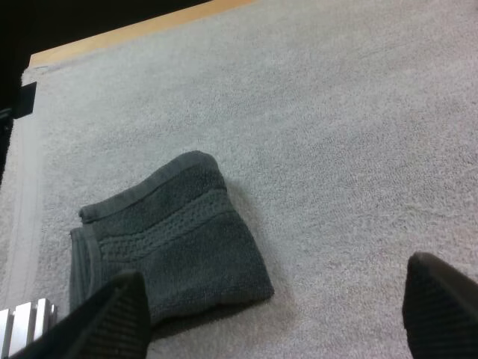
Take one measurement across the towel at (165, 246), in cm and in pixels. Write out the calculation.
True size ≈ 14.5 cm
Opposite edges: (70, 280), (242, 220)
Size in the image = √((242 - 70)² + (280 - 220)²) = 182 px
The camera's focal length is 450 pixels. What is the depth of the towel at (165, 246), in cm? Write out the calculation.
Distance = focal length · true size / size in the image = 450 · 14.5 / 182 = 35.9 cm
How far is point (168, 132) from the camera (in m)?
0.498
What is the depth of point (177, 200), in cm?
37.5
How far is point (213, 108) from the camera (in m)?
0.508
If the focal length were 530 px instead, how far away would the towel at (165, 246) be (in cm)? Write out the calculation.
Distance = focal length · true size / size in the image = 530 · 14.5 / 182 = 42.2 cm
